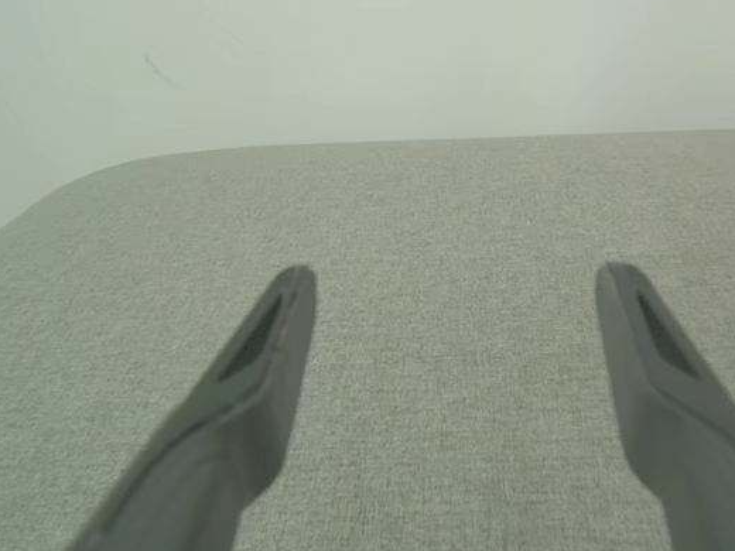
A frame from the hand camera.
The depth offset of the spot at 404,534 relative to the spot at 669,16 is -36.8 cm.
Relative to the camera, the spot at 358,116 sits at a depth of 68.4 cm.
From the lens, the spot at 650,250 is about 31.8 cm away.
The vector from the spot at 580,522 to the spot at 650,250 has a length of 15.4 cm.
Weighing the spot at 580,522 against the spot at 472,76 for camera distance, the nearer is the spot at 580,522.
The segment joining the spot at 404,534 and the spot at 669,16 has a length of 55.3 cm.
